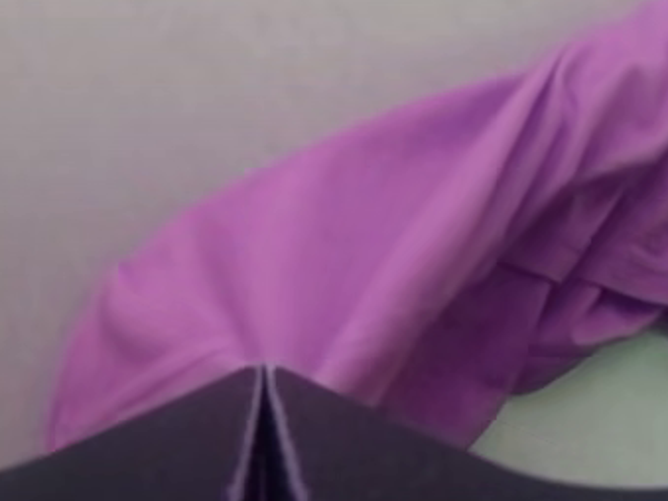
What is the true 3D distance from the surface at (10,141) to the surface at (373,215) (metres)? Roughly is fine. Digits only.
0.14

what depth is the surface at (460,66) at
Measure in metres. Roughly is fine. Digits only.
0.32

Depth reading at the surface at (633,32) (metres)? Roughly is fine. Digits only.
0.31

the depth at the surface at (10,141) (metres)? Roughly is fine. Digits only.
0.23

which is deeper the surface at (160,210) or the surface at (395,50)
surface at (395,50)

